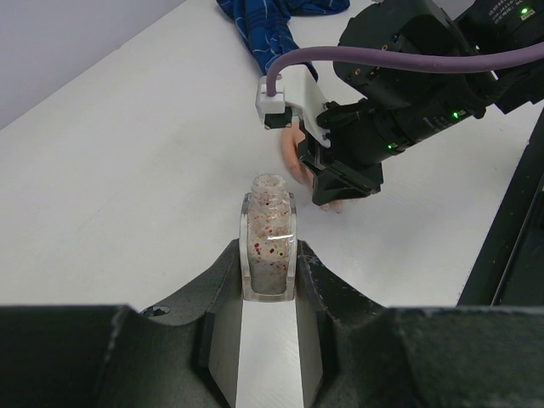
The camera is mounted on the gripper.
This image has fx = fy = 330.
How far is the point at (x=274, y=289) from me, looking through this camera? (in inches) It's 5.0 in away.
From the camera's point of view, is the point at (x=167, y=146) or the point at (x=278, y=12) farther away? It's the point at (x=278, y=12).
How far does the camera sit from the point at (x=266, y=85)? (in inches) Somewhere near 10.2 in.
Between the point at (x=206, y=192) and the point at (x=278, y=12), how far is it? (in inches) About 14.9 in apart.
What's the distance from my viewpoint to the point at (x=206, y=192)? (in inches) It's roughly 18.2 in from the lens.
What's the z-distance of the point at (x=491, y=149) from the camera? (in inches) Around 19.4 in.
